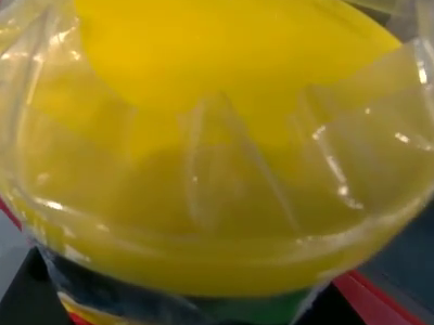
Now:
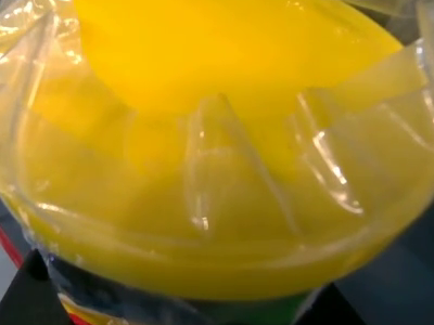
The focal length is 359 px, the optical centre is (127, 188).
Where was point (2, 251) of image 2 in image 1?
out of view
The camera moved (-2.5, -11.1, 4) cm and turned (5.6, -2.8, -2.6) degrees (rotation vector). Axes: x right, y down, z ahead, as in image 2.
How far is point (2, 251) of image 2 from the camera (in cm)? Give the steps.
Match in image 1: out of view, so can't triangulate
Estimated depth ≈ 125.4 cm
